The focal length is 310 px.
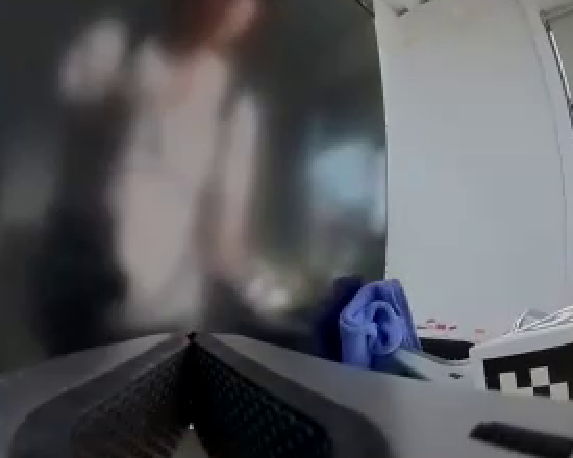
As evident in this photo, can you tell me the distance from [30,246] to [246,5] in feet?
0.746

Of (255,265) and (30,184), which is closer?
(30,184)

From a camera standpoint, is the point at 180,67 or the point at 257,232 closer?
the point at 180,67

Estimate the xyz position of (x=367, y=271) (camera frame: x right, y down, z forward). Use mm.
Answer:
(78, 41, 314)

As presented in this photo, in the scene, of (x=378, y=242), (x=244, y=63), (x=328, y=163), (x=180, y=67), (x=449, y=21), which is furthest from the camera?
(x=449, y=21)

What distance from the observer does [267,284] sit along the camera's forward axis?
230 millimetres

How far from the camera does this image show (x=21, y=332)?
0.410ft

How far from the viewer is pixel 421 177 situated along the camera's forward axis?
248.2 cm

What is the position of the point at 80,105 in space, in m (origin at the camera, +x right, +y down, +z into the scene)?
(-0.110, -0.067, 0.137)

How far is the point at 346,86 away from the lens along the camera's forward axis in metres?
0.289

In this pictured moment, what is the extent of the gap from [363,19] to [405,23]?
2803mm

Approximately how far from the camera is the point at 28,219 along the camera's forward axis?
12.4 cm

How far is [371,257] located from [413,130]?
253.2 cm

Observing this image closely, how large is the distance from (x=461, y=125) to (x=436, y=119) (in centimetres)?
20.5

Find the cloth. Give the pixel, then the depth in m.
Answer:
(376, 323), 0.264 m

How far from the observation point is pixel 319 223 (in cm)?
26.4

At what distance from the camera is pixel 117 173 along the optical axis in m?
0.155

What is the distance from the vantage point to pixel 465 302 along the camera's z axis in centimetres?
222.1
